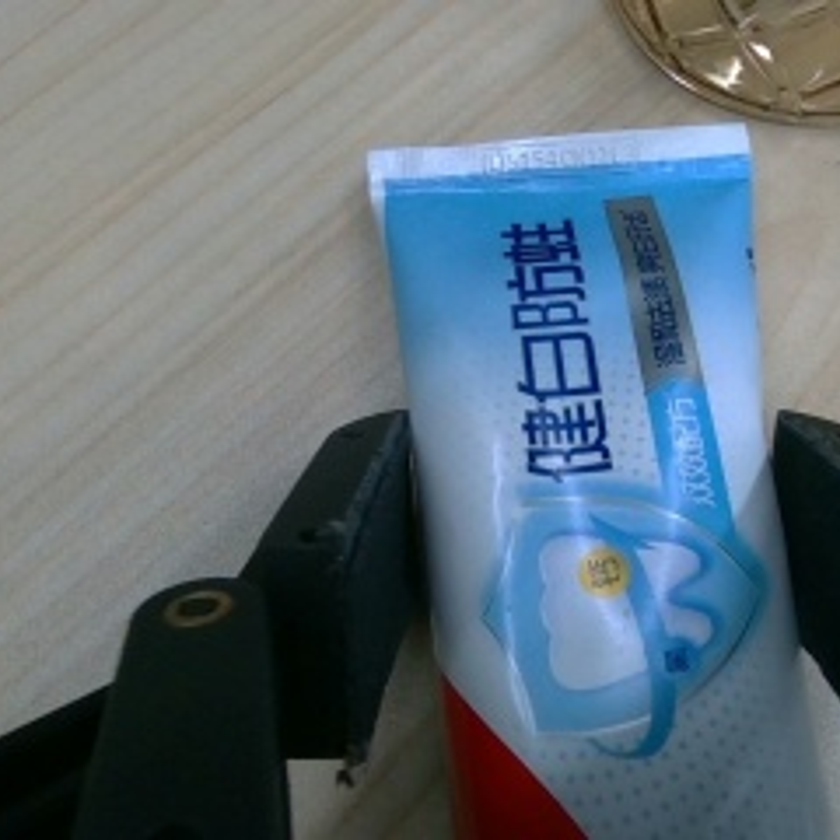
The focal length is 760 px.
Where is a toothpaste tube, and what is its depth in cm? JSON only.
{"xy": [568, 239], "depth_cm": 10.7}
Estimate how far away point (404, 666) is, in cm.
10.1
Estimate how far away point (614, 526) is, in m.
0.080
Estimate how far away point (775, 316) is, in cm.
12.0
